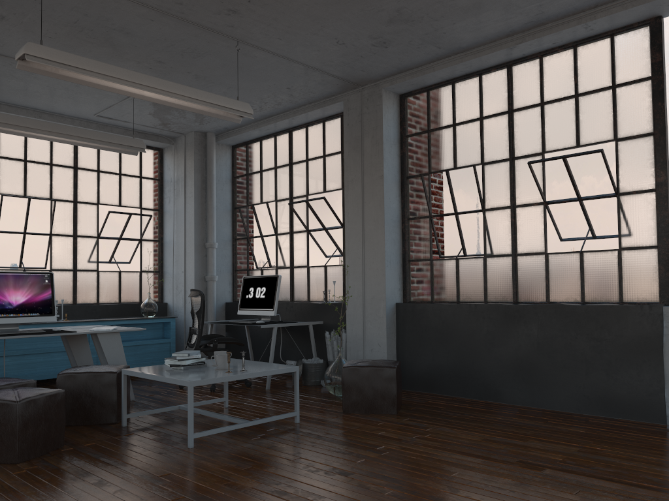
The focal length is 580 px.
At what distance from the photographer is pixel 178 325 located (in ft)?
26.7

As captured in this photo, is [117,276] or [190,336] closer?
[190,336]

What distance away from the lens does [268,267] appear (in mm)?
8072

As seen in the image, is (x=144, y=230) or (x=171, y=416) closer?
(x=171, y=416)

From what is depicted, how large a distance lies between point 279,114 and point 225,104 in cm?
245

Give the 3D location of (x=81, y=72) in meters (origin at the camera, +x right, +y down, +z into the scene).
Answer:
(-1.75, -1.35, 4.01)

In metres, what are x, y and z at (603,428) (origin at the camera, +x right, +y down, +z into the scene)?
(1.98, 1.19, 4.27)

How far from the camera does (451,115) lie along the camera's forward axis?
5891 millimetres

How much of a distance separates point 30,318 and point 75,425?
1315 millimetres

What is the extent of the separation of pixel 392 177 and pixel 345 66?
48.6 inches

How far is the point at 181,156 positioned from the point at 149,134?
0.52 metres

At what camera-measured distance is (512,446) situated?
12.5 ft

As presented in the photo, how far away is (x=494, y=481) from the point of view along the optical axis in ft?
10.2

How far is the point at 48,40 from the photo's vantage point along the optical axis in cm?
505

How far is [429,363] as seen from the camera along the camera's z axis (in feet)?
19.0

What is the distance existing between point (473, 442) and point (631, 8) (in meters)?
3.47

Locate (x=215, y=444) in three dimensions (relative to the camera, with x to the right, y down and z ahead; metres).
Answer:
(-0.81, 1.21, 3.95)

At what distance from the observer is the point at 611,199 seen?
483 cm

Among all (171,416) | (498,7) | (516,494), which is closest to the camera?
(516,494)

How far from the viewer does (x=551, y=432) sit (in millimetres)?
4159

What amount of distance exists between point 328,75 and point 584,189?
275 centimetres

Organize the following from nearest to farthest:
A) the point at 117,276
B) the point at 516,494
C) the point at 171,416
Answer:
the point at 516,494 < the point at 171,416 < the point at 117,276
